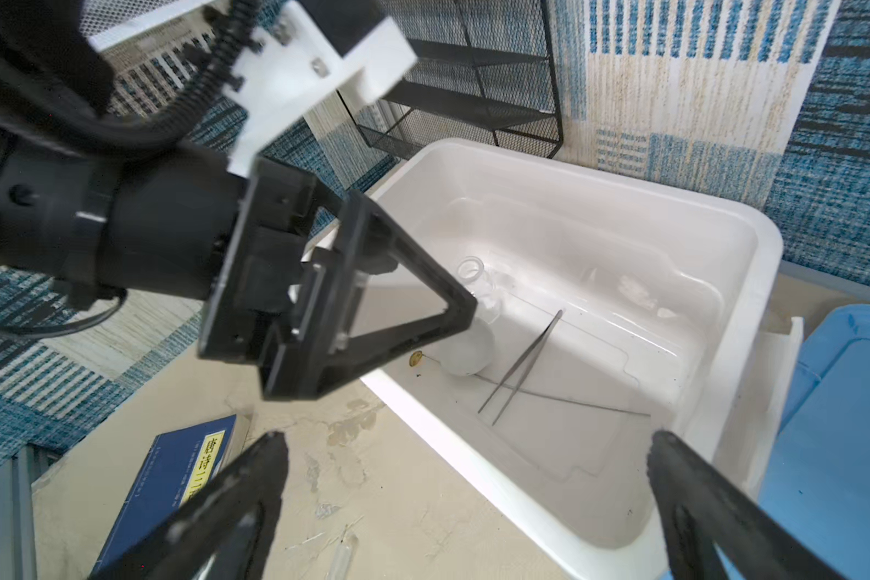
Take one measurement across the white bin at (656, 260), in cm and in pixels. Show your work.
Real span ≈ 23.8 cm
Opposite edges: (526, 532), (607, 174)
Span in pixels = sqrt((607 - 526)^2 + (532 - 174)^2) = 367 px
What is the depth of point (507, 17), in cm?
47.1
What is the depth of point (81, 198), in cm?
11.2
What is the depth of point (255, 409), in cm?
46.1
